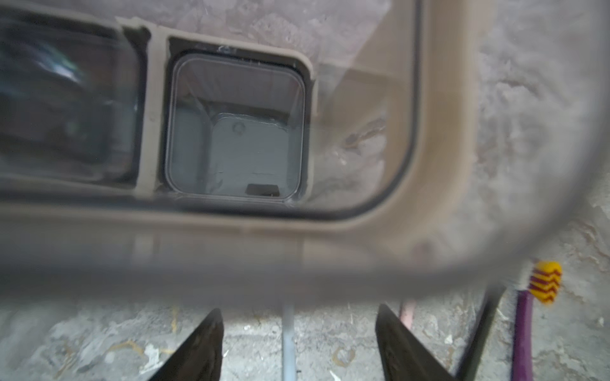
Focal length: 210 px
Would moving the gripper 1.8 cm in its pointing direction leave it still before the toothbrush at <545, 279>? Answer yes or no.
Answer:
Yes.
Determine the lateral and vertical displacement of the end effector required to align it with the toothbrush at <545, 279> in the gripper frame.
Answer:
Right: 160 mm, down: 20 mm.
